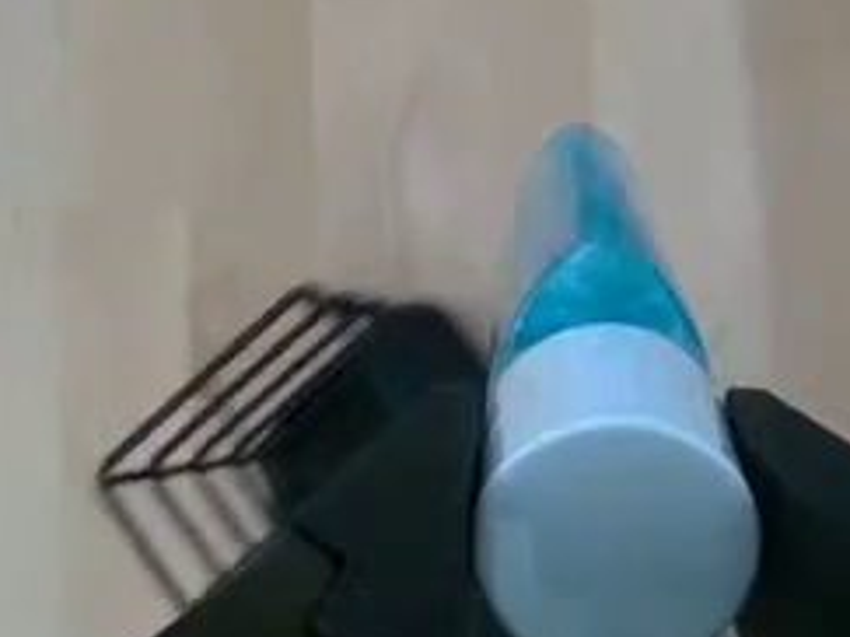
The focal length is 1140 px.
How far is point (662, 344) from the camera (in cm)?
9.7
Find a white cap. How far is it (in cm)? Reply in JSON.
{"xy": [613, 498], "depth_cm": 8.2}
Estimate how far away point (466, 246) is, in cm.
35.5
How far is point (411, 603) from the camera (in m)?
0.066
